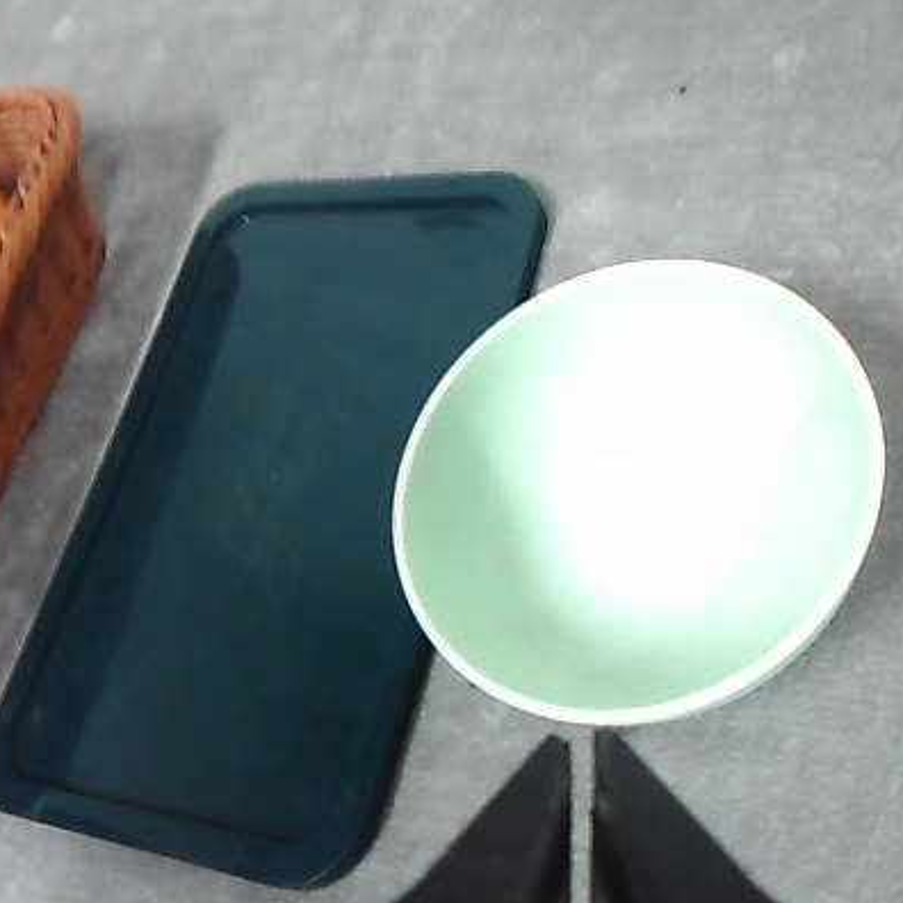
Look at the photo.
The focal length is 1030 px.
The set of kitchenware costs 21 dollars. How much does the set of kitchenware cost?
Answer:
The set of kitchenware costs 21 dollars.
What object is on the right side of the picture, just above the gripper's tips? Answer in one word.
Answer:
Bowl
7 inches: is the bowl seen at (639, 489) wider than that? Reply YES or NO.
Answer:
NO
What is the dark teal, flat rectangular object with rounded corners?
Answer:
A tray
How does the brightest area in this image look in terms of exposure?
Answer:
Overexposed, washed-out white
